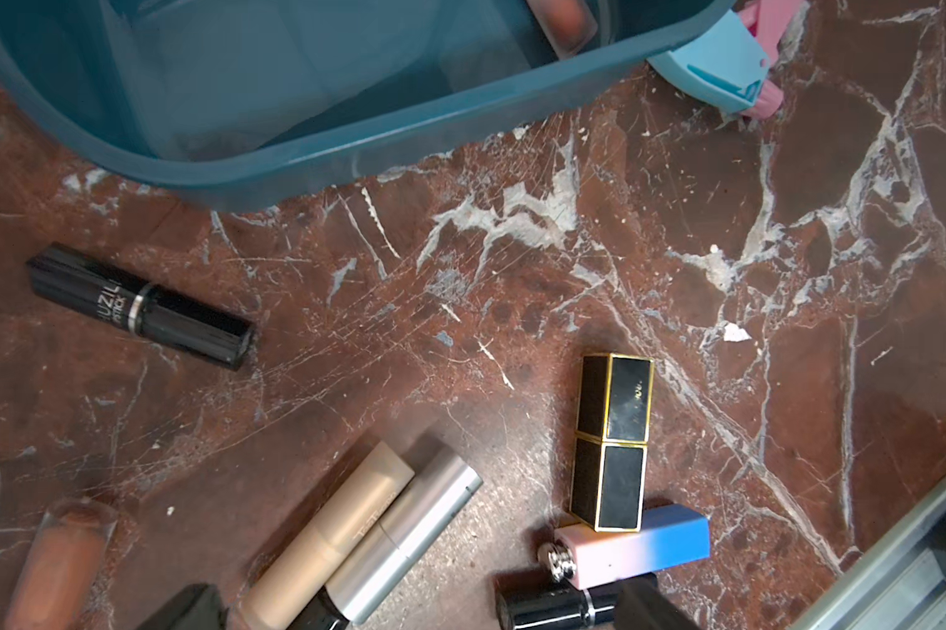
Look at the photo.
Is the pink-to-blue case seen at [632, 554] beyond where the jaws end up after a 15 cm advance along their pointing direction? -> no
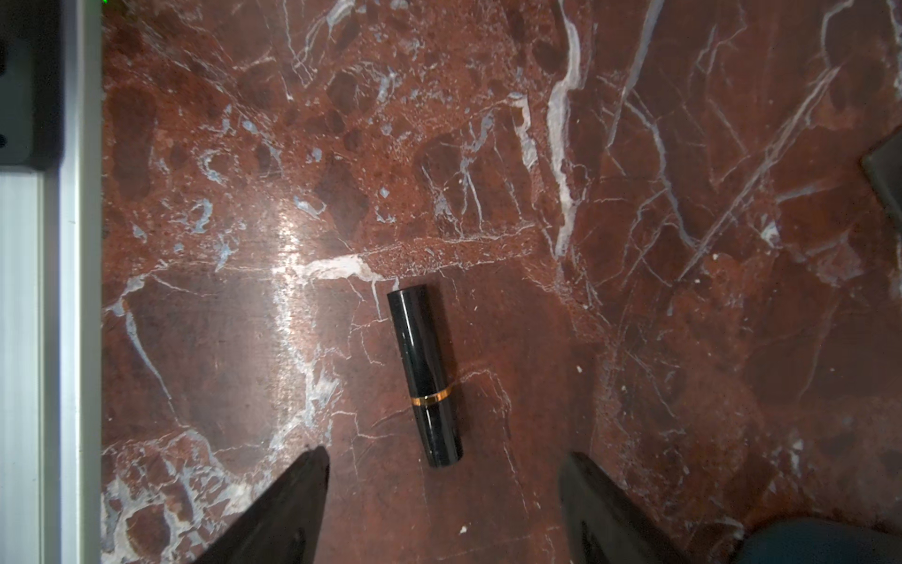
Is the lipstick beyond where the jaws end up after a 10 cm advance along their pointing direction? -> no
